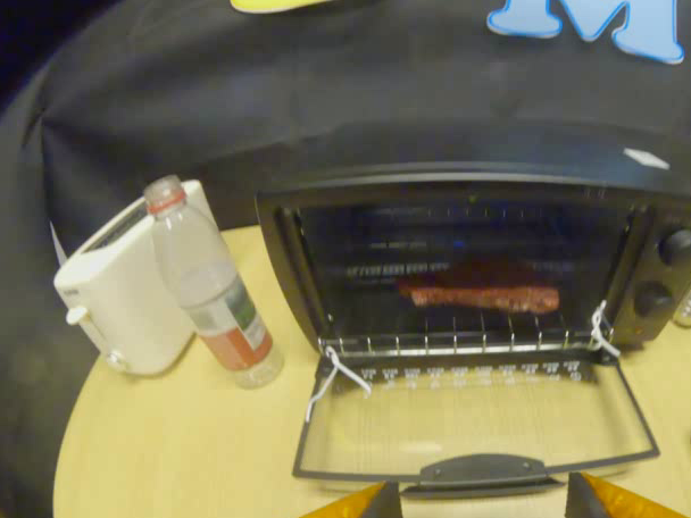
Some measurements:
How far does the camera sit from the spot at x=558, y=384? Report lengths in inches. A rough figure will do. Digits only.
10
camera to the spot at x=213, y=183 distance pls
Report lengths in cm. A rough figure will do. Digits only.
63
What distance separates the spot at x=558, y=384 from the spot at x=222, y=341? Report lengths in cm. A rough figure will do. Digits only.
30
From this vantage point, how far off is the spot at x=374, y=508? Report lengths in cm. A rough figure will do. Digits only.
10
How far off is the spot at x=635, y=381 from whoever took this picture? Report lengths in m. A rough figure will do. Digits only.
0.23
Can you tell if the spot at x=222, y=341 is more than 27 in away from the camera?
no
